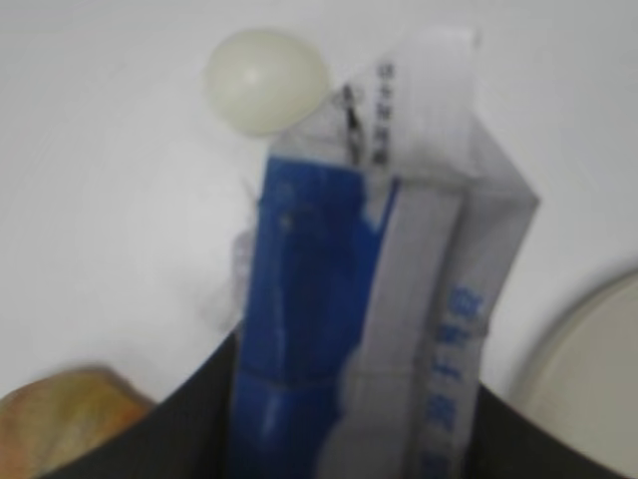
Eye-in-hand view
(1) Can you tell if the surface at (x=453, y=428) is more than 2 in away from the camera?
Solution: Yes
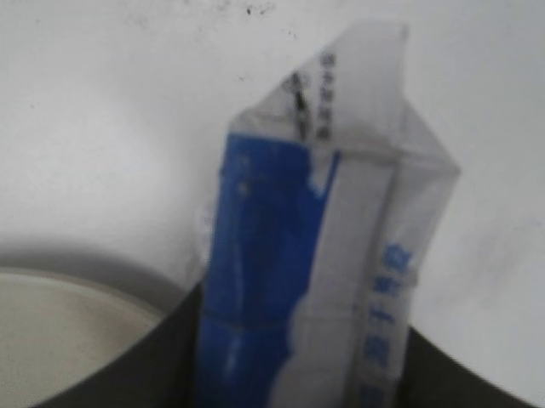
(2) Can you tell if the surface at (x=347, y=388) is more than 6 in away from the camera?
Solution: No
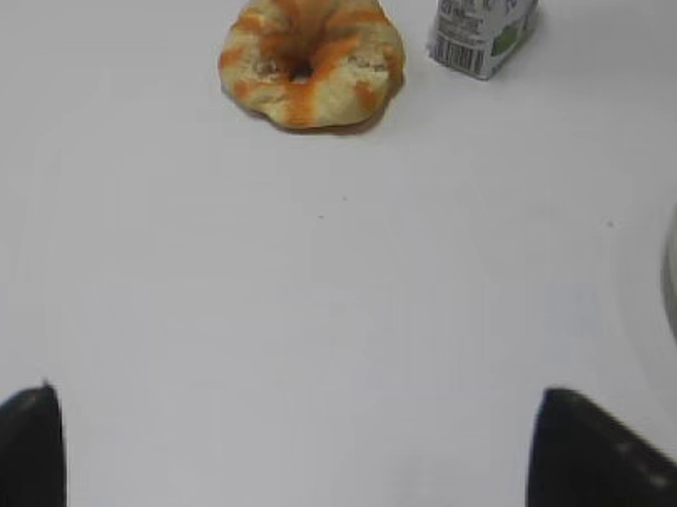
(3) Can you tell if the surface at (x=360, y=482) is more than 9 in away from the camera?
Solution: Yes
